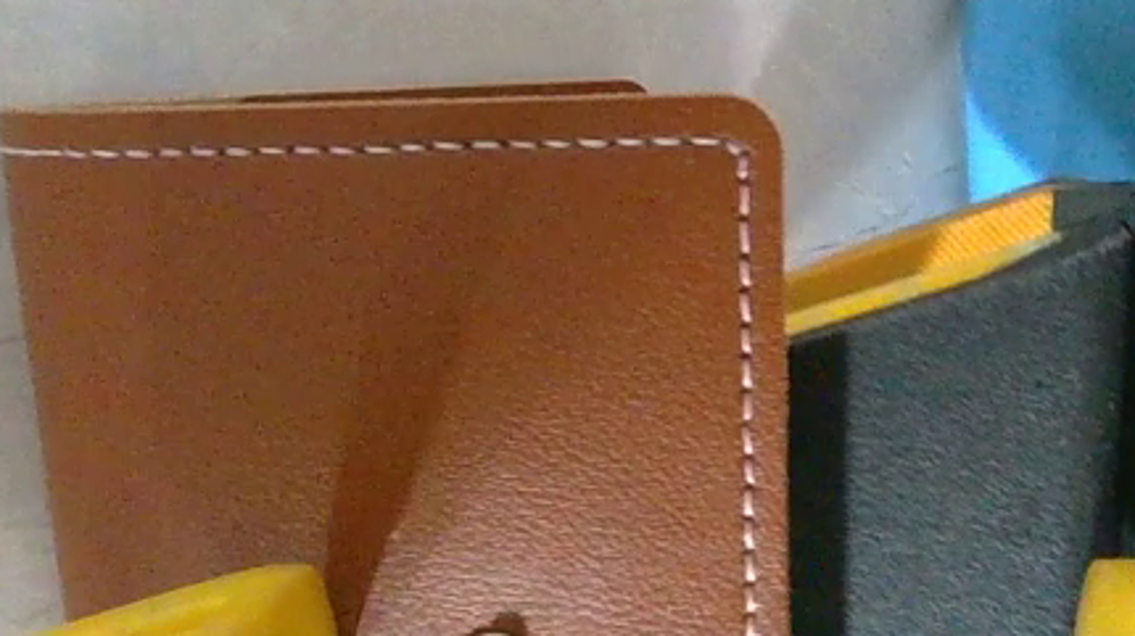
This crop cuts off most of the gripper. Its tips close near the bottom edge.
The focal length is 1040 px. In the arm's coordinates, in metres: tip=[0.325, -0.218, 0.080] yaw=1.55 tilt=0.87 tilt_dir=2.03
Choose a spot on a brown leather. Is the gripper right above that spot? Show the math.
Brown leather: at (447, 354)
Going straight down, the gripper lands at: (701, 619)
Gap right in the image: about -0.017 m
Gap up in the image: about 0.025 m
Image right, in the arm's axes = (cos(yaw), sin(yaw)) = (cos(1.55), sin(1.55)) = (0.021, 1.000)
Image up, in the arm's axes = (-sin(yaw), cos(yaw)) = (-1.000, 0.021)
Move = gap right * image right + gap up * image up = -0.017 * (0.021, 1.000) + 0.025 * (-1.000, 0.021) = (-0.025, -0.016) m
Target = tip + move = (0.325, -0.218) + (-0.025, -0.016) = (0.300, -0.234) m
Distance to move = sqrt((-0.025)^2 + (-0.016)^2) = 0.030 m
Lined up (within 0.02 m)? 0.030 >= 0.02, so no
